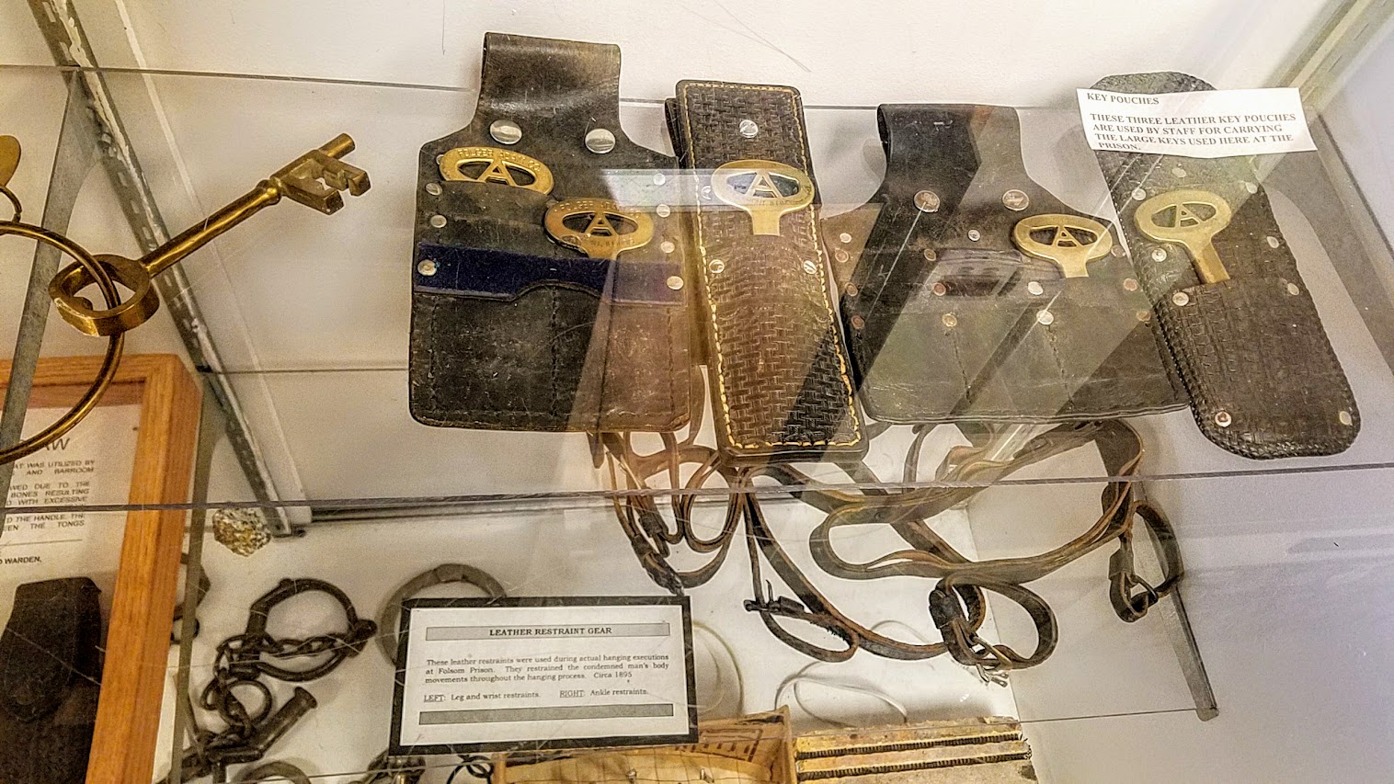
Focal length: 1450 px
How long is the framed placard near (542, 675) physically, in centimeters? Answer in JSON. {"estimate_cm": 13.9}
Longest side of the large brass key near (138, 273) — how long, in centimeters? Answer in JSON. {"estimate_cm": 15.5}
